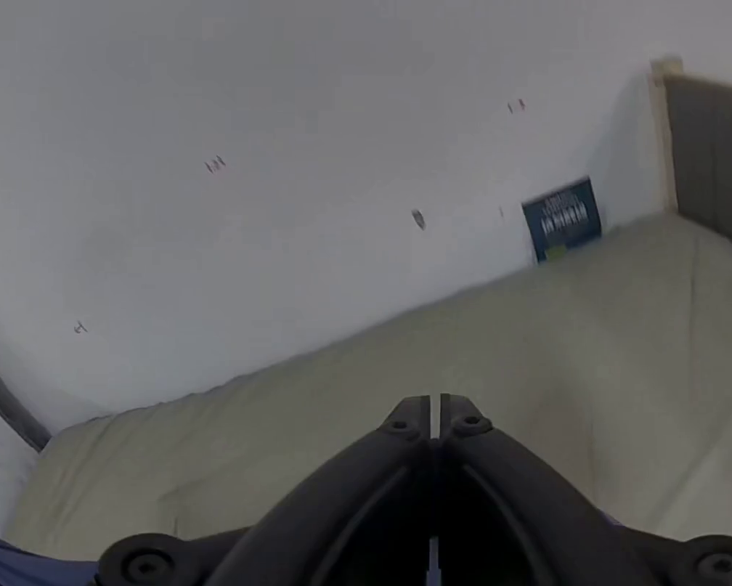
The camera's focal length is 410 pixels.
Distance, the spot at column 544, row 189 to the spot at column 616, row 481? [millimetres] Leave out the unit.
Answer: 621
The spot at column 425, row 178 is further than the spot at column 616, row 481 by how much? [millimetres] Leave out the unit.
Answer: 384
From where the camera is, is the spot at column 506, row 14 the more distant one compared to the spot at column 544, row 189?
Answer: no
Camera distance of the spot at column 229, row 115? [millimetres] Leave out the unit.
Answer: 724
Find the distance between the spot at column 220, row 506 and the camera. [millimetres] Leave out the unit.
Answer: 671
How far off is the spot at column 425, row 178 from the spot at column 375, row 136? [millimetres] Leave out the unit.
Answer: 134
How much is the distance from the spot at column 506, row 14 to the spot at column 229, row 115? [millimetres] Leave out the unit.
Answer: 571
